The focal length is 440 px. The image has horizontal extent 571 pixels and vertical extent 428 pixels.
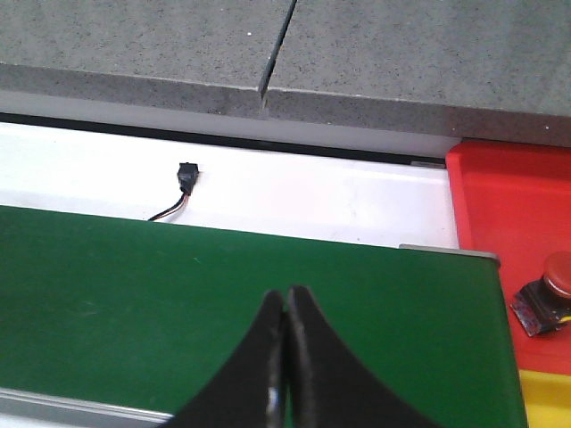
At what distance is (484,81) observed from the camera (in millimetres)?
469

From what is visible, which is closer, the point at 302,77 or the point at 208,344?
the point at 208,344

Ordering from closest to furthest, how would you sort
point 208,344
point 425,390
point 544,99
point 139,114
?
point 425,390 → point 208,344 → point 544,99 → point 139,114

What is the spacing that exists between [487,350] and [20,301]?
339 millimetres

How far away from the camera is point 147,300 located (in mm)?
330

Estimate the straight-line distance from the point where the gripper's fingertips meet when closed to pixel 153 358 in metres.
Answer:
0.220

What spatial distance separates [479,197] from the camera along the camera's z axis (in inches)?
19.20

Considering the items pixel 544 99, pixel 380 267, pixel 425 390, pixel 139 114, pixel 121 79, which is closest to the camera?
pixel 425 390

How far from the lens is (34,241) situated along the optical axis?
366 mm

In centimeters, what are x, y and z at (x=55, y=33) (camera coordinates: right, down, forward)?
(-27.6, -20.7, 53.8)

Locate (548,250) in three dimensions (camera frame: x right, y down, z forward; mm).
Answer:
(266, 46, 443)

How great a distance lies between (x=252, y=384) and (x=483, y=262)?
32.3 cm

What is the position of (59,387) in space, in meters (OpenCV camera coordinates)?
(-0.147, 0.121, 0.291)

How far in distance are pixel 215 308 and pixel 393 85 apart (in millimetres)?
298

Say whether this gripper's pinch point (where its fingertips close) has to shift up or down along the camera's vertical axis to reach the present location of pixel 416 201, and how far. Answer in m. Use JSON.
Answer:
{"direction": "up", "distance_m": 0.035}

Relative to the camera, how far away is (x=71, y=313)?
325 millimetres

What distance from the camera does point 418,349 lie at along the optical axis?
12.01 inches

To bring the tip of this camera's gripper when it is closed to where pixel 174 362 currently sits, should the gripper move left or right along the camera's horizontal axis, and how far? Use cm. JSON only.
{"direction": "left", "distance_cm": 7.7}

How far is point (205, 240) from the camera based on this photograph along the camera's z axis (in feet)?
1.198

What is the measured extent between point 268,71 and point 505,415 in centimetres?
38.3

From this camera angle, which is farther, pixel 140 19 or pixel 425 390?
pixel 140 19

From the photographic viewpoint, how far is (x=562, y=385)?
33.0 cm

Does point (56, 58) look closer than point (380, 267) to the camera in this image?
No

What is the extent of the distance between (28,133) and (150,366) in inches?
16.01

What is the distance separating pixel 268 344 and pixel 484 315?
0.284 metres

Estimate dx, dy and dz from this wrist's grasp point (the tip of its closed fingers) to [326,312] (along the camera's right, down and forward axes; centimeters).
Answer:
(2.9, 4.8, 20.6)

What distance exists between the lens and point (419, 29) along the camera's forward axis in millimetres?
544
